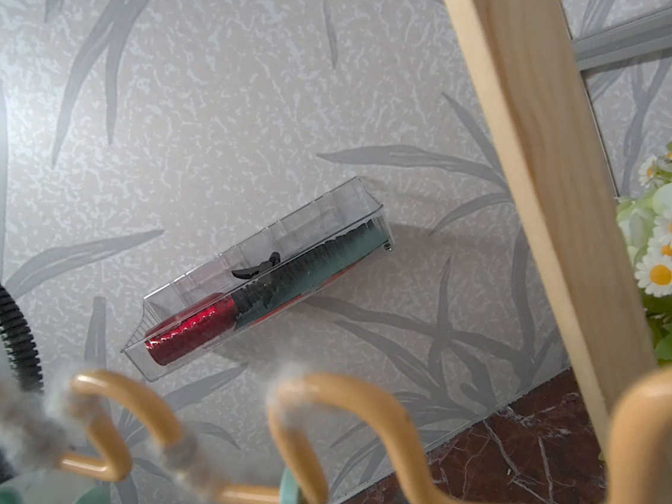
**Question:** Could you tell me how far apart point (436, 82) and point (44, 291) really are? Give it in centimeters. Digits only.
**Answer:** 60.6

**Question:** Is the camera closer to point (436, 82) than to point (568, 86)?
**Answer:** no

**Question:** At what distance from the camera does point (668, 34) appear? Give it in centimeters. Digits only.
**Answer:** 38.4

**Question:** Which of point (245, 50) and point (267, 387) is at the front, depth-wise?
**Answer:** point (245, 50)

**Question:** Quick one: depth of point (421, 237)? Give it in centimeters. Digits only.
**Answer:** 60.1

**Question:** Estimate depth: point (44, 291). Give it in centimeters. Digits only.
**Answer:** 56.2

